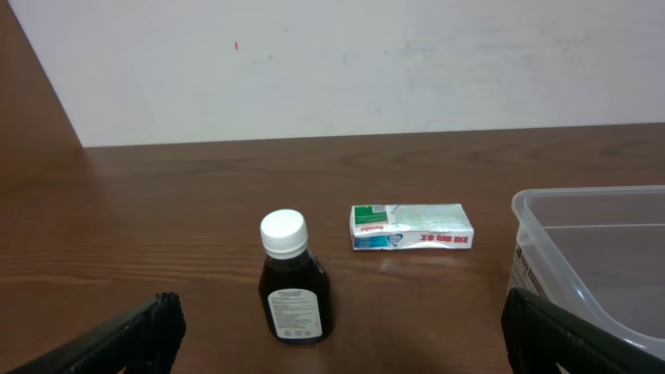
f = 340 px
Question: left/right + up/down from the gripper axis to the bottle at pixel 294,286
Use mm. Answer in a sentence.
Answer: The gripper should go 27 mm to the left and 91 mm down.

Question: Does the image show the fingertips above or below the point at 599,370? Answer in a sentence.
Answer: In the image, the fingertips are above the point at 599,370.

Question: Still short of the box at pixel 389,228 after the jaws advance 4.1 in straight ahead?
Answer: Yes

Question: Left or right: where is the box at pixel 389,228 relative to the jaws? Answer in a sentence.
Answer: Relative to my fingers, the box at pixel 389,228 is on my right.

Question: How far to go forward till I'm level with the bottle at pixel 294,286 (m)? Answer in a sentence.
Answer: The along-axis distance from the fingertips to the bottle at pixel 294,286 works out to 0.108 m.

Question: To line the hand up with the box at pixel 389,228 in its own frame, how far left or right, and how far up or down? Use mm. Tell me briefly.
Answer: Shift 54 mm to the right and 111 mm down.

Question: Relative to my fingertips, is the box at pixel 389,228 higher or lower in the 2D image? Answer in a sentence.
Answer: In the 2D image, the box at pixel 389,228 appears higher than the fingertips.

